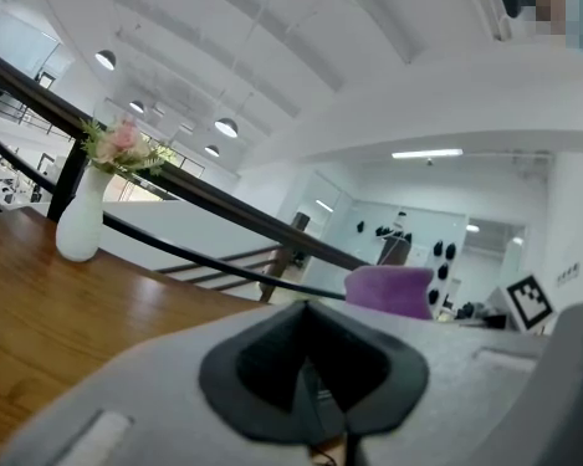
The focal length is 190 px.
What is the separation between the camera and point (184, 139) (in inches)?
214.64

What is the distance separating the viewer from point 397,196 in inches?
151.86

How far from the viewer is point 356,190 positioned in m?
4.771

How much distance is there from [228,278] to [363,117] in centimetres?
275.6

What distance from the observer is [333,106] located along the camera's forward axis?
300.4 centimetres

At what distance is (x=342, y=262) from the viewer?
3.460 feet

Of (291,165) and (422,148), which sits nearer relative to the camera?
(422,148)

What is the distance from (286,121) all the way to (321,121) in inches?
73.58

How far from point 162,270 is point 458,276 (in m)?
5.680

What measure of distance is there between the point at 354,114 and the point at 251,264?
2599 mm

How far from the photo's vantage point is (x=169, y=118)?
16.290 feet

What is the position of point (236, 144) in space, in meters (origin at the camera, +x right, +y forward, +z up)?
(-1.964, 6.055, 3.088)

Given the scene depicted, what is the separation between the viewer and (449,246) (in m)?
2.792

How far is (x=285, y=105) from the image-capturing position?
409.9 centimetres

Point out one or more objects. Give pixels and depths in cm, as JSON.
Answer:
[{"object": "cloth", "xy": [392, 288], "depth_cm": 22.5}]

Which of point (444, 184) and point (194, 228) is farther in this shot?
point (444, 184)

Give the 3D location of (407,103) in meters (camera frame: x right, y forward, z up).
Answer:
(1.338, 1.639, 1.467)

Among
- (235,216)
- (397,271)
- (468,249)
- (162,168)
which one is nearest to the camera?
(397,271)
